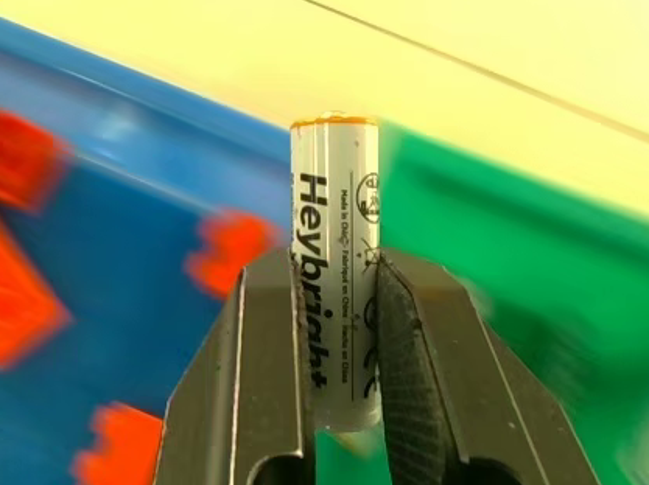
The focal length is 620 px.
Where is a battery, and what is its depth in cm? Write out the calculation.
Location: (333, 145)
Endpoints: (334, 114), (336, 431)
Size in pixels = √((336 - 334)² + (431 - 114)²) = 317 px
Physical size ≈ 4.7 cm
Distance = focal length × physical size / size in pixels = 620 × 4.7 / 317 = 9.2 cm
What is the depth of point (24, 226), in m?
0.217
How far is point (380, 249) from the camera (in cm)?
9.2
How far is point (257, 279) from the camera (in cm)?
8.2
